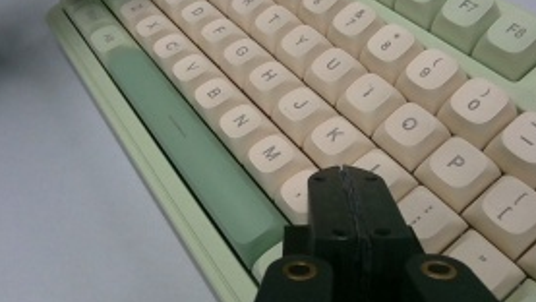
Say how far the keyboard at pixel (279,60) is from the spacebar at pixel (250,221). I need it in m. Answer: The distance is about 0.071 m.
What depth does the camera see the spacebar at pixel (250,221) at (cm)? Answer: Close to 12.7 cm.
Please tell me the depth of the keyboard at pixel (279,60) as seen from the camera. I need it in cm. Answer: About 16.7 cm.
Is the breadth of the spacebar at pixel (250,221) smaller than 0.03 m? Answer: yes
